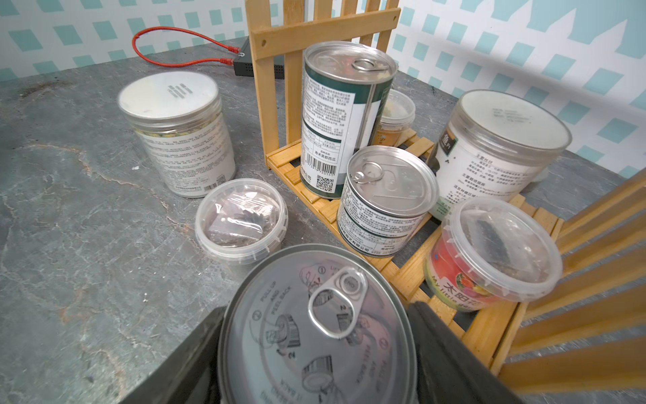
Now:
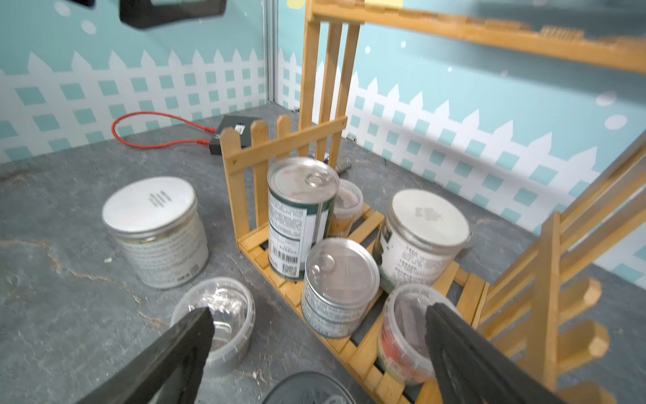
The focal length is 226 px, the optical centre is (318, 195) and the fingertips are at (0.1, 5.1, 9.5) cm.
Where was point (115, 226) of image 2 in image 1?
[133, 112]
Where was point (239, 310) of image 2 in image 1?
[270, 213]
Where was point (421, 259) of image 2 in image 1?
[496, 170]
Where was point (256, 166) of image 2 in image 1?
[288, 57]
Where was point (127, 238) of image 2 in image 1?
[147, 128]
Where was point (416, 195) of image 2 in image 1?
[492, 96]
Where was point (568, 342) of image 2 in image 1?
out of view
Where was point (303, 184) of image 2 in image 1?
[349, 67]
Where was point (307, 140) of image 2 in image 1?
[349, 33]
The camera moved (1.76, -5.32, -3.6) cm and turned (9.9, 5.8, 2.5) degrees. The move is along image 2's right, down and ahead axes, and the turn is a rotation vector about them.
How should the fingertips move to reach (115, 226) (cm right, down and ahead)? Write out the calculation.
In image 1: (133, 112)
Lens distortion: small, but non-square pixels can throw off triangulation
Depth by eye ≈ 21.6 cm
Right of the camera ≈ -19.4 cm
Down from the camera ≈ 2.8 cm
Offset = (right, down, depth) − fingertips = (-19.4, 2.8, 21.6) − (0.1, 5.1, 9.5) = (-19.5, -2.3, 12.1) cm
Between the fingers? no
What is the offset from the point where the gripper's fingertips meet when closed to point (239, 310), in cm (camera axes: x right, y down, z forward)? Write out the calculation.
In image 1: (270, 213)
Lens distortion: small, but non-square pixels can throw off triangulation
Depth by eye ≈ 21.0 cm
Right of the camera ≈ -7.4 cm
Down from the camera ≈ 10.0 cm
Offset = (right, down, depth) − fingertips = (-7.4, 10.0, 21.0) − (0.1, 5.1, 9.5) = (-7.5, 4.9, 11.5) cm
Between the fingers? no
